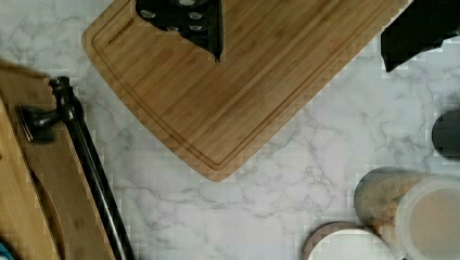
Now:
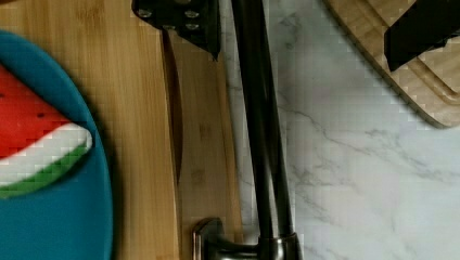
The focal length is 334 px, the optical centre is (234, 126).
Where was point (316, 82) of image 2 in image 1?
[148, 167]
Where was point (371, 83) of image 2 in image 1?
[178, 162]
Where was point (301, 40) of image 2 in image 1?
[133, 143]
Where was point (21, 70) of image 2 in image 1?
out of view
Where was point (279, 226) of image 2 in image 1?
out of view
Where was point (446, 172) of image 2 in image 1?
[226, 203]
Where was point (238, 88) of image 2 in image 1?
hidden
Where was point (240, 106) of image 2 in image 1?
hidden
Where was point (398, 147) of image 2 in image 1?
[200, 196]
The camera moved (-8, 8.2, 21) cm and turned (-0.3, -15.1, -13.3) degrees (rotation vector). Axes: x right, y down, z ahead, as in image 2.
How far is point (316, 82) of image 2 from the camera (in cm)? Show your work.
Same point in image 1: (148, 167)
Lens distortion: small
Without the rotation = (148, 167) rotated by (0.3, 15.1, 13.3) degrees = (231, 154)
Shift in x = 231 - 316 = -85 px
Pixels from centre = 231 - 234 = -3 px
Depth = (focal length * move right - pixels from centre * move ahead) / shift = (334 * (-8) - (-3) * 21) / (-85) = (-2672 - (-63)) / (-85) = -2609 / (-85) = 30.7 cm
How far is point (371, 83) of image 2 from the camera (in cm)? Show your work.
Same point in image 1: (178, 162)
Lens distortion: small
Without the rotation = (178, 162) rotated by (0.3, 15.1, 13.3) degrees = (259, 156)
Shift in x = 259 - 371 = -112 px
Pixels from centre = 259 - 234 = 25 px
Depth = (focal length * move right - pixels from centre * move ahead) / shift = (334 * (-8) - 25 * 21) / (-112) = (-2672 - 525) / (-112) = -3197 / (-112) = 28.5 cm
